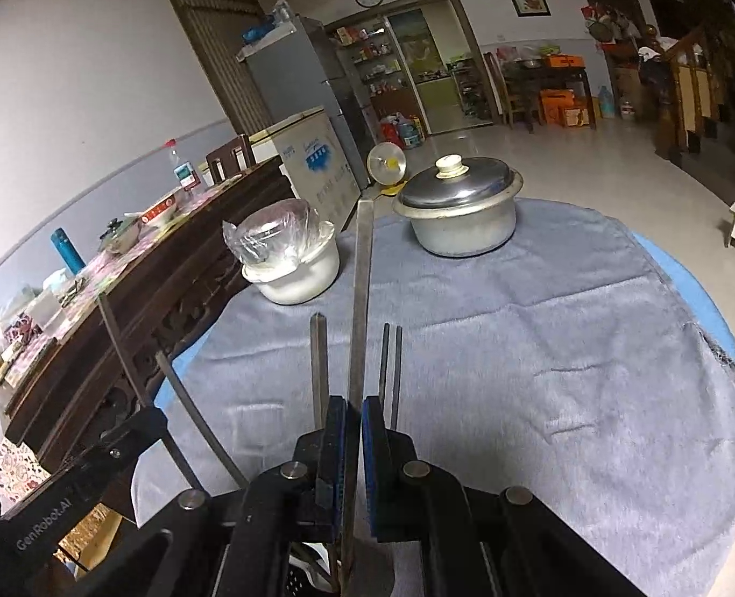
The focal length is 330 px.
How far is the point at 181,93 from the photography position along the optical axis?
66.60 inches

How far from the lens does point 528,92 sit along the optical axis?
3.076m

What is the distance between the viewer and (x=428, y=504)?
65 mm

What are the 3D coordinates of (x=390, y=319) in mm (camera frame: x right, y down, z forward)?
(32, 28, 453)

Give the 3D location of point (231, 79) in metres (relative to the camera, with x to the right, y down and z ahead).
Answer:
(-1.100, -1.869, 2.159)

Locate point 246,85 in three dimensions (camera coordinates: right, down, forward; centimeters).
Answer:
(-102.9, -190.4, 233.1)

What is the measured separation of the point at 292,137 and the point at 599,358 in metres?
1.933

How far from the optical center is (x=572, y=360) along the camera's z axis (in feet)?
0.971

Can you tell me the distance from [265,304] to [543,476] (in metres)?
0.533

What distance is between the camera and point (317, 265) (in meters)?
0.530

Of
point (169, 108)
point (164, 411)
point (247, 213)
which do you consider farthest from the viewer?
point (169, 108)

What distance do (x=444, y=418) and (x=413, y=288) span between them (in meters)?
0.227

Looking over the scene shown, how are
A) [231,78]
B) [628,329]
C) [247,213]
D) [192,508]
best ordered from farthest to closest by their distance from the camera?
[231,78] > [247,213] > [628,329] > [192,508]

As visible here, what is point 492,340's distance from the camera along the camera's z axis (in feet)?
1.184

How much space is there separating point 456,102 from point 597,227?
4.721 m

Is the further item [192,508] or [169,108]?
[169,108]

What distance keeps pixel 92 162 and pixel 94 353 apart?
4.634ft

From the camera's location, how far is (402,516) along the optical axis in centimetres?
6.6

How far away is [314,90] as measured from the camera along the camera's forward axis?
242.8cm

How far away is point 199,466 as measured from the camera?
0.344 meters

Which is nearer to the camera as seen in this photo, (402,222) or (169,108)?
(402,222)

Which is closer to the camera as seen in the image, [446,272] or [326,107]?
[446,272]

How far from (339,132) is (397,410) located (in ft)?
9.125
